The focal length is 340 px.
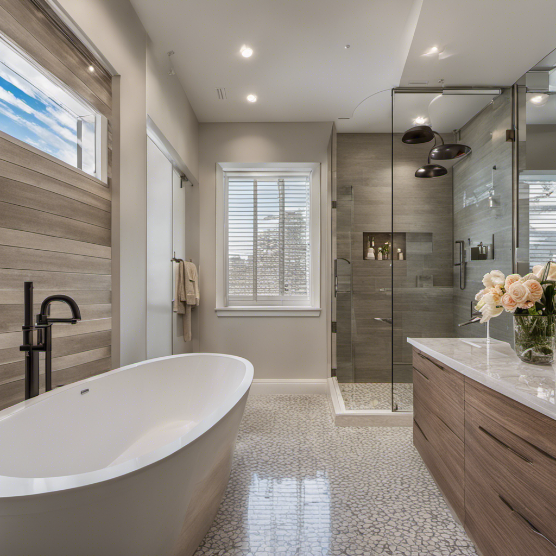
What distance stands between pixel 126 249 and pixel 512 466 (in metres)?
2.06

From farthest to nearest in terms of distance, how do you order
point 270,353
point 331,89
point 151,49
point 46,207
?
point 270,353, point 331,89, point 151,49, point 46,207

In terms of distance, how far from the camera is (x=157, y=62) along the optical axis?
95.7 inches

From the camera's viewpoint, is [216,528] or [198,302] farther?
[198,302]

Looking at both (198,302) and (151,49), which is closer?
(151,49)

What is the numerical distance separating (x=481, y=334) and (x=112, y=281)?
248 cm

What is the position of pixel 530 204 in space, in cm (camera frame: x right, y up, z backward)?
(161, 47, -219)

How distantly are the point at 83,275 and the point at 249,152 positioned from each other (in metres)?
2.34

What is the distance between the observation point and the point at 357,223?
343cm

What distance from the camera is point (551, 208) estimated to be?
79.9 inches

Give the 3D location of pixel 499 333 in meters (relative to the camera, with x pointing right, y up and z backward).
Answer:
(1.57, -0.39, -2.43)

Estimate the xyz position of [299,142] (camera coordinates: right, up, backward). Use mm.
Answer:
(228, 1402, -3557)

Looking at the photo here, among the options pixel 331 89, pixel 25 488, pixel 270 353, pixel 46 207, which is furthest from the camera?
pixel 270 353

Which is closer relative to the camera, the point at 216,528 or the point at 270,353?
the point at 216,528

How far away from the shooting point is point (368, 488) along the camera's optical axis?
1.85 m

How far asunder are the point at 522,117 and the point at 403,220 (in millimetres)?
981

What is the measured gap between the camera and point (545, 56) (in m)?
2.16

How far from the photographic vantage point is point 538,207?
2.12m

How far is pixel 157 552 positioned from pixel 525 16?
3.00 m

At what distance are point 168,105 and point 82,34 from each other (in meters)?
1.01

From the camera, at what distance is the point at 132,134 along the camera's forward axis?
2.10m

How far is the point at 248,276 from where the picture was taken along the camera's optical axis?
3725 millimetres

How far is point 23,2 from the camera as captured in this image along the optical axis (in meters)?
1.33
